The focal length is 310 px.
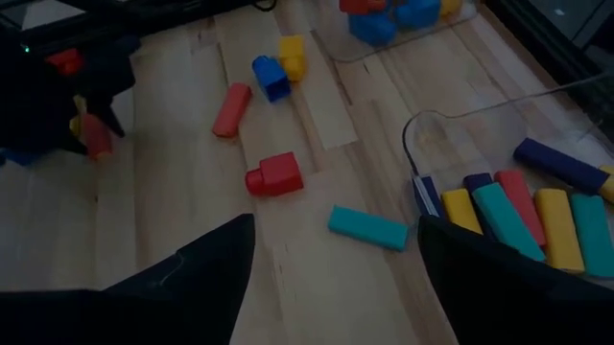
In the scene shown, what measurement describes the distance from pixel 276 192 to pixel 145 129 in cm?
21.3

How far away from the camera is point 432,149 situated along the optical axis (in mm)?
352

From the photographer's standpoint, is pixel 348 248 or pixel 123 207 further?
pixel 123 207

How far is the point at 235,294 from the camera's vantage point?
0.286ft

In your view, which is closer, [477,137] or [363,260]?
[363,260]

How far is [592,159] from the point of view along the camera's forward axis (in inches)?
12.75

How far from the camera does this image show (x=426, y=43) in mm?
427

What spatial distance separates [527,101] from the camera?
0.366m

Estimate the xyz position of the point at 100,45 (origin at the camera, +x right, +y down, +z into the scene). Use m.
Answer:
(-0.336, -0.205, 0.493)

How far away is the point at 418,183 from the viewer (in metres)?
0.314

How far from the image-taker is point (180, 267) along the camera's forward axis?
0.067m

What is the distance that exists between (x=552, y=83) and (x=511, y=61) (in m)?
0.054

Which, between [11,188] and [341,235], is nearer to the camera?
[341,235]

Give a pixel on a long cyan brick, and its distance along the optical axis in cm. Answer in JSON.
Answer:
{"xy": [369, 228], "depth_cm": 30.4}

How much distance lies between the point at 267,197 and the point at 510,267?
0.295 m

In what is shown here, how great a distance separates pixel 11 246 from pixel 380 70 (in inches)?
19.47

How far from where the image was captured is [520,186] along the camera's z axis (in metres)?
0.299

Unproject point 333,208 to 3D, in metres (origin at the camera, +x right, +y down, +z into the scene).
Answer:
(0.024, 0.035, 0.317)
